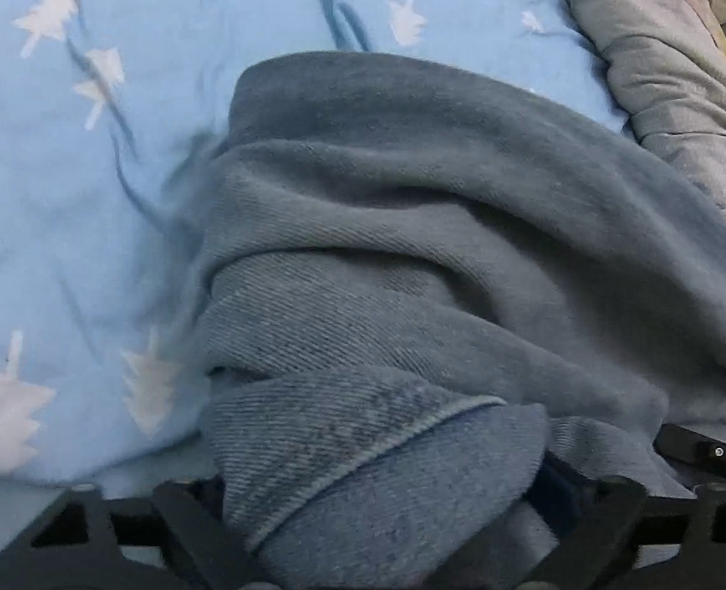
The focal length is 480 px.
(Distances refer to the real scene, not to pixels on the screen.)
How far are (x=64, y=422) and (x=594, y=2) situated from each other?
50.6 cm

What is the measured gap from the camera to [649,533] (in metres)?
0.07

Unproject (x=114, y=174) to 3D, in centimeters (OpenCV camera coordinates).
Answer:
(-8.6, -4.3, 14.4)

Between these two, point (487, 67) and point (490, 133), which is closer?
point (490, 133)

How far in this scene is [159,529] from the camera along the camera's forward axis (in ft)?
0.27

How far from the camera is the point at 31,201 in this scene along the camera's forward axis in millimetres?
127

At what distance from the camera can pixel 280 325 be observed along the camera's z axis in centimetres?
10.9

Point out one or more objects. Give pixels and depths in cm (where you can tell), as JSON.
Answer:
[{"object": "grey quilted duvet", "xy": [706, 118], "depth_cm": 32.6}, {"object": "grey-blue sweatshirt", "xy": [419, 264]}]

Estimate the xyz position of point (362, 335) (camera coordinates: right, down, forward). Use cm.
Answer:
(0.0, 0.9, 10.5)

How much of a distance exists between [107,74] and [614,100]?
42.3 cm

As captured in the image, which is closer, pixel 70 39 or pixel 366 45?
pixel 70 39

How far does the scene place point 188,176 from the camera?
6.24 inches

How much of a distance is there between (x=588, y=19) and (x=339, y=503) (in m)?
0.48

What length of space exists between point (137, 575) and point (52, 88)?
0.17 metres

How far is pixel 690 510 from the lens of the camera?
70 mm

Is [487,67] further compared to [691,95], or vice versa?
[691,95]

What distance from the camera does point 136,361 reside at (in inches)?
5.33

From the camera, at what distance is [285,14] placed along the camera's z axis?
0.20 m
